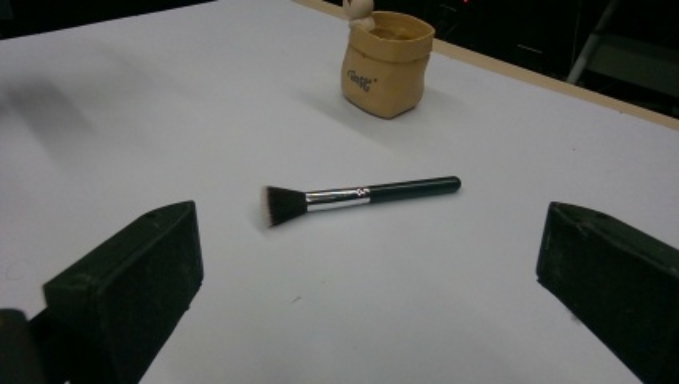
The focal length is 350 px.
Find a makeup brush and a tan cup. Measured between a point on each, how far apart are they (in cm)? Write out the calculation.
Makeup brush: at (285, 204), depth ≈ 23.4 cm
Tan cup: at (388, 52), depth ≈ 29.6 cm
Offset in the image plane ≈ 14.9 cm
Depth offset = 29.6 - 23.4 = 6.2 cm
Total distance = sqrt(offset in the image plane^2 + depth offset^2) = sqrt(14.9^2 + 6.2^2) = 16.1 cm
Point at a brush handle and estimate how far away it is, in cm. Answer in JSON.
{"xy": [397, 191], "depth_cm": 25.4}
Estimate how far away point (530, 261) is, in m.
0.222
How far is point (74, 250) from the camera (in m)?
0.216
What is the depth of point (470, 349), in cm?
18.1
